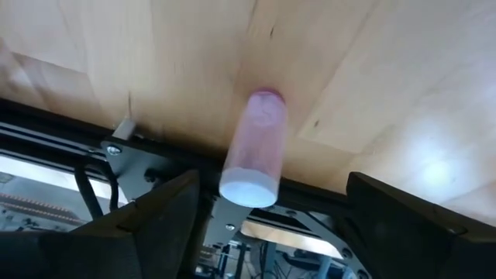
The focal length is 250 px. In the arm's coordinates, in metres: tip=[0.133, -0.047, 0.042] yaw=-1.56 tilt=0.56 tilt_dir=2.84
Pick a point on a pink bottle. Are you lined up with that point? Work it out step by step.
Pink bottle: pixel (254, 149)
Where the gripper would land: (276, 167)
Error right in the picture ≈ -0.011 m
Error up in the picture ≈ 0.002 m
Picture right, in the arm's axes = (cos(yaw), sin(yaw)) = (cos(-1.56), sin(-1.56)) = (0.011, -1.000)
Picture up, in the arm's axes = (-sin(yaw), cos(yaw)) = (1.000, 0.011)
Move = error right · picture right + error up · picture up = -0.011 · (0.011, -1.000) + 0.002 · (1.000, 0.011) = (0.002, 0.011) m
New position = tip + move = (0.133, -0.047) + (0.002, 0.011) = (0.135, -0.036) m
Distance to move = √(0.002² + 0.011²) = 0.011 m
Lined up (within 0.02 m)? 0.011 < 0.02, so yes
